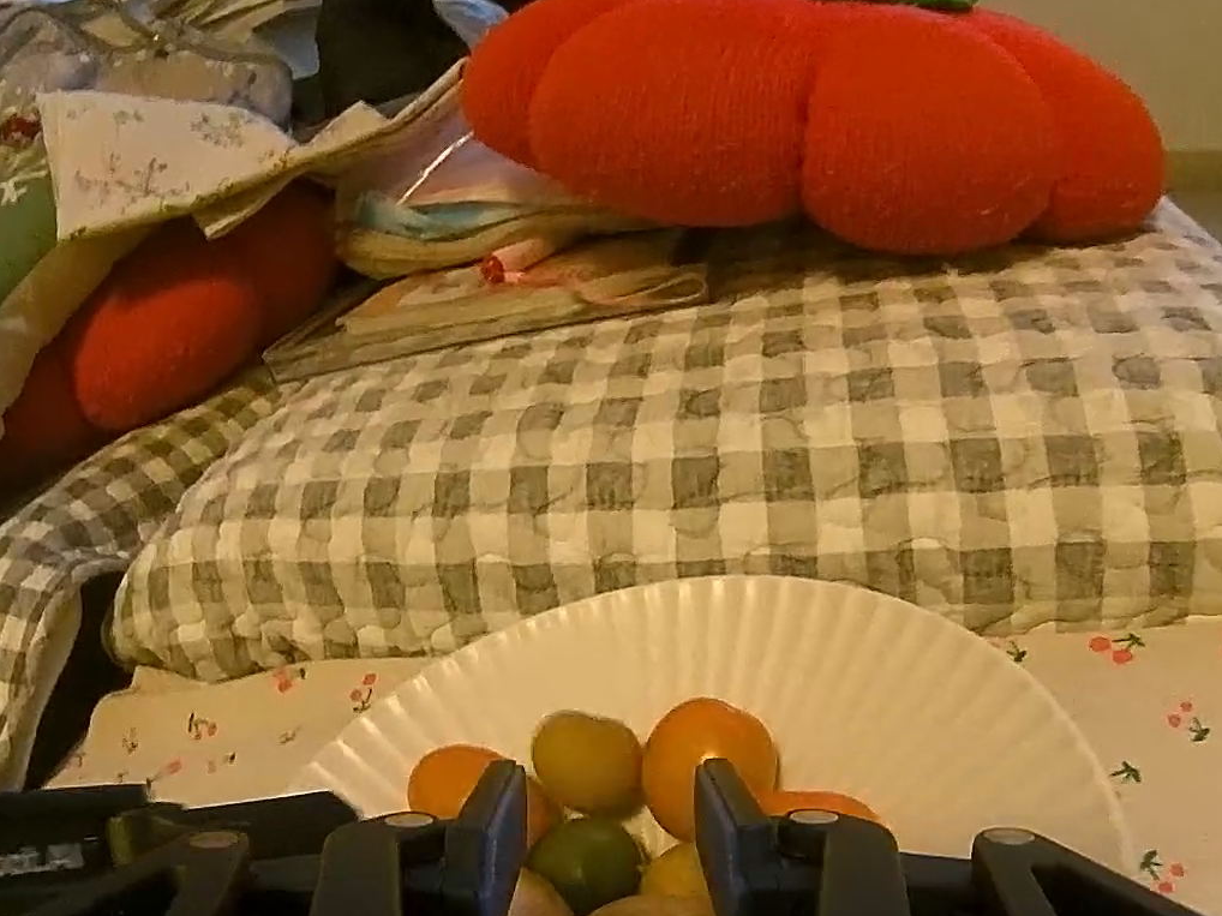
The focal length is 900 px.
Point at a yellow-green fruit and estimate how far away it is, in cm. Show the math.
Pixel: (586, 761)
Endpoints: (586, 713), (586, 815)
Apparent size = 815 − 713 = 102 px
Physical size ≈ 2.6 cm
Distance = focal length × physical size / apparent size = 900 × 2.6 / 102 = 22.9 cm
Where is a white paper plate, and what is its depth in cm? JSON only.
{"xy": [734, 623], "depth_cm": 24.5}
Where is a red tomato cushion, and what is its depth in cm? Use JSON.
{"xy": [795, 90], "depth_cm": 31.2}
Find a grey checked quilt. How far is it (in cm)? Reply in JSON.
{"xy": [854, 479], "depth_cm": 27.3}
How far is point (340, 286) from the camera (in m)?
0.614
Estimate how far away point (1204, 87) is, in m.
1.502
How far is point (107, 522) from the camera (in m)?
0.422
